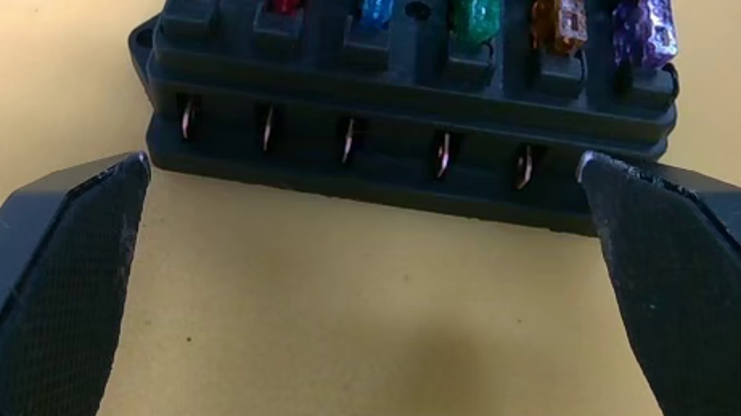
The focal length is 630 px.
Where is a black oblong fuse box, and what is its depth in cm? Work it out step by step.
Pixel: (311, 61)
Edges: (137, 28), (676, 110)
Apparent size = sqrt((676 - 137)^2 + (110 - 28)^2) = 545 px
Real size: about 10.9 cm
Depth = focal length * real size / apparent size = 630 * 10.9 / 545 = 12.6 cm
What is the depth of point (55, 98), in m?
0.139
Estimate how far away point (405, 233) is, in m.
0.127
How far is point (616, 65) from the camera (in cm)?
11.9
